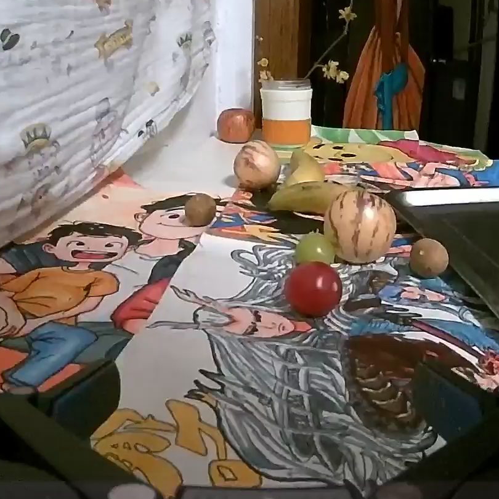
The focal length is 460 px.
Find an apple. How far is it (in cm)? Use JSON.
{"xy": [236, 123], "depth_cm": 73.7}
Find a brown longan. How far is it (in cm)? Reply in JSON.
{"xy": [429, 257], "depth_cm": 29.9}
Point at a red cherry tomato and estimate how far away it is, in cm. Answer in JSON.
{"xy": [312, 288], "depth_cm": 24.9}
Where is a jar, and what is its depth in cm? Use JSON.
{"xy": [286, 111], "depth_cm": 70.6}
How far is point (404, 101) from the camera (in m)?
1.392
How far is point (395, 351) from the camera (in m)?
0.215
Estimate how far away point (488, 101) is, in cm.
235.1
